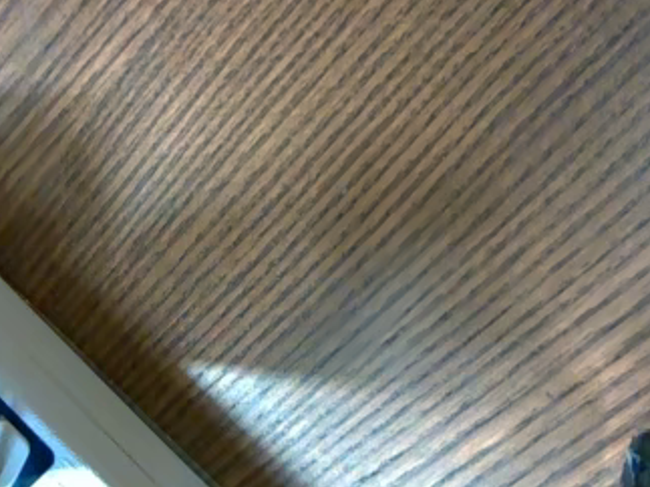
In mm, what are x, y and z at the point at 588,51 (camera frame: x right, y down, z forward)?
(36, -27, 90)

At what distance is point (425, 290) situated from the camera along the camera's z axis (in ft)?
0.34

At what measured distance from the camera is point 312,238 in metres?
0.10

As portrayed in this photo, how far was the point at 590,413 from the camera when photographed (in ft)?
0.34

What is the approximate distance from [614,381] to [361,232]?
4.5 cm

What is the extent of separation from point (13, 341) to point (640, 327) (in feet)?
0.32

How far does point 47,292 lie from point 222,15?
58 mm

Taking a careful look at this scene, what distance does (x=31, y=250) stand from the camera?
11.3cm

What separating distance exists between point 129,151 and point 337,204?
35 millimetres

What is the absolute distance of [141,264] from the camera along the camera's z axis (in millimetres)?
111

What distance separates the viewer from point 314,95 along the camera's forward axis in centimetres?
9.8

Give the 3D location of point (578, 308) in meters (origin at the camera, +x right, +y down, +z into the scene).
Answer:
(0.038, 0.010, 0.099)

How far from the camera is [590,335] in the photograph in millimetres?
100

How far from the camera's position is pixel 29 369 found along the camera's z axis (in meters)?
0.10

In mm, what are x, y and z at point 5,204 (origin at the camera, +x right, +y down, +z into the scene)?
(-56, -7, 112)

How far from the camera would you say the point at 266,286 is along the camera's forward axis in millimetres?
108

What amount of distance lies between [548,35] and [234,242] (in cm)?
5.7

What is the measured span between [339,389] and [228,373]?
0.02 metres
